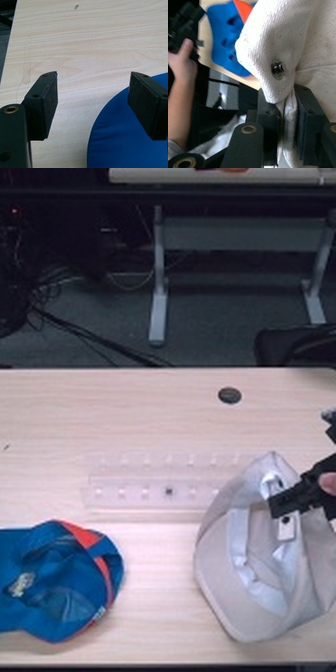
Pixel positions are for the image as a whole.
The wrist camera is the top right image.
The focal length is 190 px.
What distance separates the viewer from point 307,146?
77 millimetres

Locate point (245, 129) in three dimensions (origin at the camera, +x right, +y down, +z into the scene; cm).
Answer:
(-0.3, 1.8, 7.5)

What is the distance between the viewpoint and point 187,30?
1.516 feet

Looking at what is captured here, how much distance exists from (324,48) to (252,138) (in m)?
0.110

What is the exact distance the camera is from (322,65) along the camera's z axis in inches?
5.88

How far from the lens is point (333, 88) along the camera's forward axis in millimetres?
149

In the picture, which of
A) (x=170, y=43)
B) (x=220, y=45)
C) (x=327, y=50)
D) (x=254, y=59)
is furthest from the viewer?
(x=220, y=45)

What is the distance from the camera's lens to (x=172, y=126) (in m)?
0.546

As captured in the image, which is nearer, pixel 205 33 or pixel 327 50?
pixel 327 50

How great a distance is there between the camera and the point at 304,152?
3.07 inches

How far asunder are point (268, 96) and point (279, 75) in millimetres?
12

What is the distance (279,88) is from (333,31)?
9.0 cm

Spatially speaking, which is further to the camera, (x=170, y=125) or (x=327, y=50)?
(x=170, y=125)

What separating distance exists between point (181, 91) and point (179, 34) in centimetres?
15.2

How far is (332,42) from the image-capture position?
14.6cm

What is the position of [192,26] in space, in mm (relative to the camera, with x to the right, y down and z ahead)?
(-143, -140, 468)

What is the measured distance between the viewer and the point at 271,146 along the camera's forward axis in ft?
0.266

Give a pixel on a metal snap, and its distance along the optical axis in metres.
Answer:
[277,70], 0.087 metres
